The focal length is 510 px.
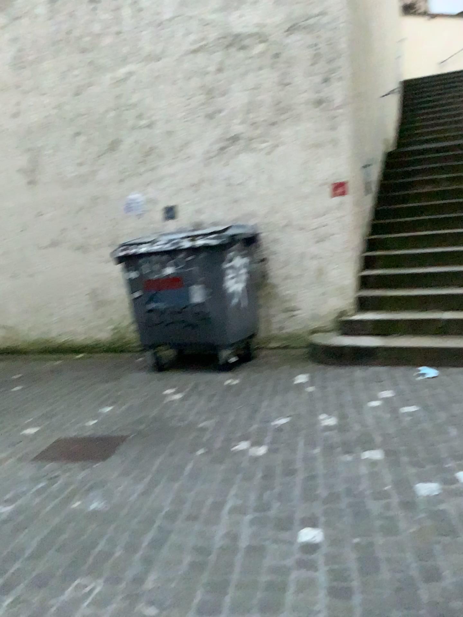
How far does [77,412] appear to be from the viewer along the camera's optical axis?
396 cm

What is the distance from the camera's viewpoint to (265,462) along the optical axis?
282 centimetres

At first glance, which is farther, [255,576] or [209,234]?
[209,234]

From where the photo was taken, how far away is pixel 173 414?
146 inches

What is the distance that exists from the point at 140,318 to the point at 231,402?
1.59 m

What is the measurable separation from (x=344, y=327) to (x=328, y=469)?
2132 millimetres

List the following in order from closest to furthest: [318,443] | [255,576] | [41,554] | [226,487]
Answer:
[255,576] → [41,554] → [226,487] → [318,443]

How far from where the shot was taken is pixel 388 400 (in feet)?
11.5

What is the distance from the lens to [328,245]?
15.8 ft

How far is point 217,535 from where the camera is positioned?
225 cm

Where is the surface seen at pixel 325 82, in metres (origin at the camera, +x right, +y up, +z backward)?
(0.88, 2.04, -4.73)

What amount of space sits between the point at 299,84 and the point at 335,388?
9.43ft

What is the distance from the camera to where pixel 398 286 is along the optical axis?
4941mm

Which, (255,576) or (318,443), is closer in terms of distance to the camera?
(255,576)

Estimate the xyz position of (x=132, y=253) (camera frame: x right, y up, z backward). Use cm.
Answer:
(-94, 47, -489)

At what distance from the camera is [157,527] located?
235cm

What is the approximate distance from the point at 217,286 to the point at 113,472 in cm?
199

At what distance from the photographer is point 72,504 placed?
8.64 feet

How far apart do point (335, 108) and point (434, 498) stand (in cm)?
356

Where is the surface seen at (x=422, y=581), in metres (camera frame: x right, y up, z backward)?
(0.70, -1.02, -1.87)

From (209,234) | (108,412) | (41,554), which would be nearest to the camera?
(41,554)

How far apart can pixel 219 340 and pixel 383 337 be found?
4.71 ft

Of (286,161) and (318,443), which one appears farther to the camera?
(286,161)
